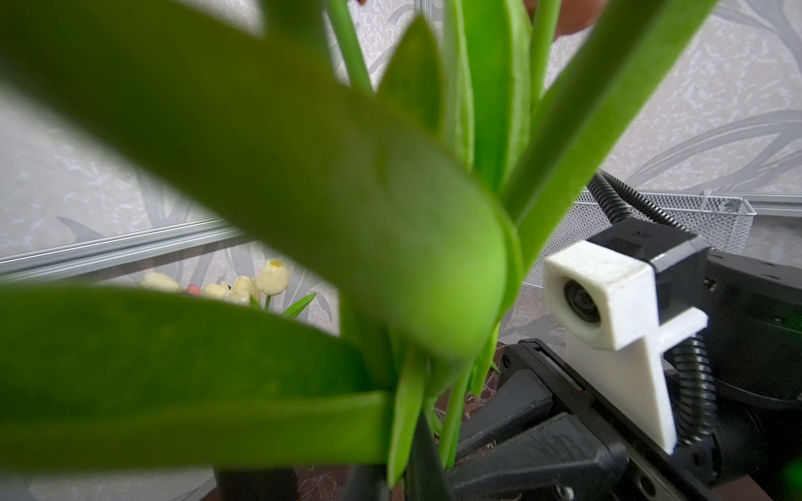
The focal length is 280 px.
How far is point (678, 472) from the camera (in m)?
0.110
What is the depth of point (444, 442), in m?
0.110
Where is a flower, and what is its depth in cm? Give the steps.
Pixel: (271, 280)
Edges: (261, 269), (286, 287)
Size in pixels = sqrt((286 - 261)^2 + (287 - 269)^2) = 31 px
Physical size ≈ 3.4 cm
Depth = focal length * physical size / size in pixels = 280 * 3.4 / 31 = 30.7 cm
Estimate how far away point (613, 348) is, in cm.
10.3
